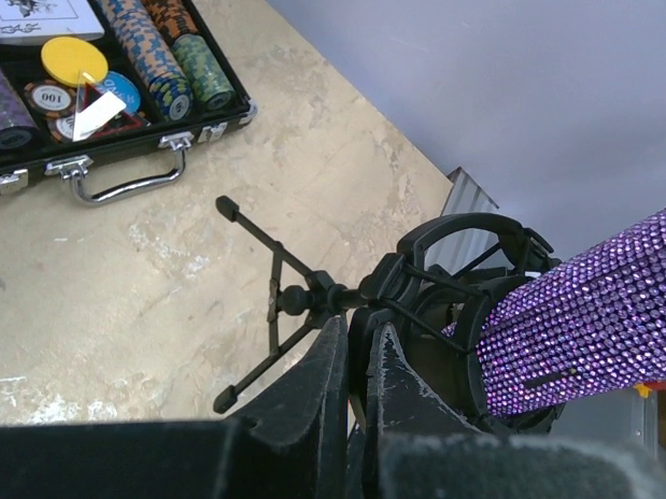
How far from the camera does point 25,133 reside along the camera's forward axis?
0.393 m

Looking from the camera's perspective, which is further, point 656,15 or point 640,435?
point 640,435

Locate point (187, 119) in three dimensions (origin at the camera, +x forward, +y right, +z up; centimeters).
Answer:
(47.0, -14.0, 12.7)

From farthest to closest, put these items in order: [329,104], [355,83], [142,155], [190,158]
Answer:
[355,83] → [329,104] → [190,158] → [142,155]

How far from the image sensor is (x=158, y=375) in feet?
1.355

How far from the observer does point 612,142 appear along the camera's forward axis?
1.938 feet

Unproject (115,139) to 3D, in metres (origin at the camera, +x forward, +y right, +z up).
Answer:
(0.426, -0.188, 0.096)

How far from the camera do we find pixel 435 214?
678 mm

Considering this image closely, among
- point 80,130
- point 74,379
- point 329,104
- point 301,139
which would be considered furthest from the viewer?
point 329,104

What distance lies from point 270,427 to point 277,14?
67.7cm

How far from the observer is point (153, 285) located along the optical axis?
0.437m

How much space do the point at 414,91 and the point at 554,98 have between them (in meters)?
0.199

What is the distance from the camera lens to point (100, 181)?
444 mm

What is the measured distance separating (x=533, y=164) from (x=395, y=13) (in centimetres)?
29.4

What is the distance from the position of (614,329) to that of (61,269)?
1.356ft

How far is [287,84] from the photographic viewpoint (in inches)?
24.13

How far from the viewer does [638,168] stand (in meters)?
0.597

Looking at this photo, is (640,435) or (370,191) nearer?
(370,191)

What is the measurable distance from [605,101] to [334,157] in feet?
1.177

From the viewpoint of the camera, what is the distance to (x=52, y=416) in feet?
1.203

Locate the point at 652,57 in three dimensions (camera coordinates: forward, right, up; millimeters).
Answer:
(498, 373, 225)

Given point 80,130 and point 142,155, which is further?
point 142,155

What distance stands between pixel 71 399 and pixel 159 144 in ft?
0.756
